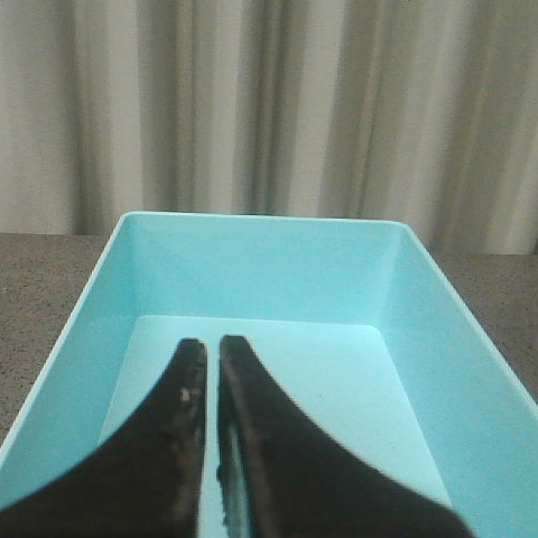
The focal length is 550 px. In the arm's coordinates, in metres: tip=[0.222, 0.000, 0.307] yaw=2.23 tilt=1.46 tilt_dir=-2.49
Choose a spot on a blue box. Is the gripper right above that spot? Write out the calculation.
Blue box: pixel (349, 313)
Spot straight below the gripper: below the picture
Gap right in the picture: about 0.144 m
Gap up in the picture: about 0.323 m
Picture right, in the arm's axes = (cos(yaw), sin(yaw)) = (cos(2.23), sin(2.23)) = (-0.612, 0.790)
Picture up, in the arm's axes = (-sin(yaw), cos(yaw)) = (-0.790, -0.612)
Move = gap right * picture right + gap up * picture up = 0.144 * (-0.612, 0.790) + 0.323 * (-0.790, -0.612) = (-0.343, -0.084) m
New position = tip + move = (0.222, 0.000) + (-0.343, -0.084) = (-0.121, -0.084) m
Distance to move = sqrt((-0.343)^2 + (-0.084)^2) = 0.353 m
Lined up (within 0.02 m)? 0.353 >= 0.02, so no
